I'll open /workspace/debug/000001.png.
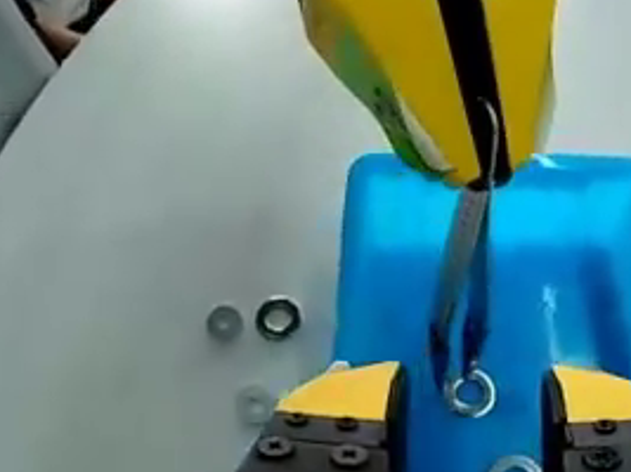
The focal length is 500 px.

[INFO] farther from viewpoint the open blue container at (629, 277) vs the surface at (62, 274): surface at (62, 274)
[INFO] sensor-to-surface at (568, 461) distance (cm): 7
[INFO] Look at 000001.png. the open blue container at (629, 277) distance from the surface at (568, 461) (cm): 14
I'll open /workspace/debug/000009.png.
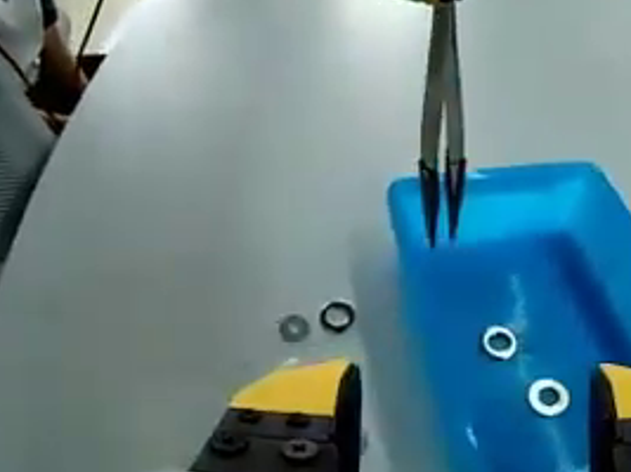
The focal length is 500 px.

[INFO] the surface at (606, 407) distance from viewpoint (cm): 8
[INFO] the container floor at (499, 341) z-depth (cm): 24
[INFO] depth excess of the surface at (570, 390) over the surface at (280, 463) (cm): 13
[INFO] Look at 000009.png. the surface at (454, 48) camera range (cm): 13
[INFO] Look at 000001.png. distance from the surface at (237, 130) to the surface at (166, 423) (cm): 16
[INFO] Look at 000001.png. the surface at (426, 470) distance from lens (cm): 16
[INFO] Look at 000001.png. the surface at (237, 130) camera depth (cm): 28
